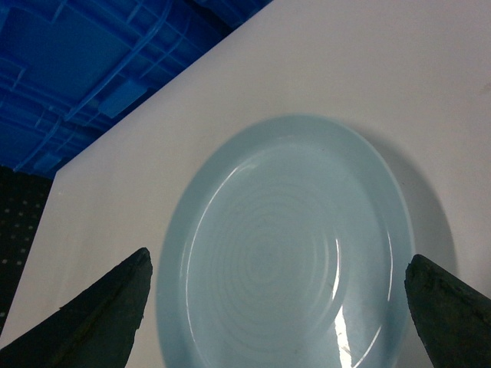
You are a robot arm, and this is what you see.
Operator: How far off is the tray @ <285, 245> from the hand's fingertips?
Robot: 8.8 cm
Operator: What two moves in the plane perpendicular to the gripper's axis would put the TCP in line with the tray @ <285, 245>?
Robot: right: 1.1 cm; down: 5.2 cm
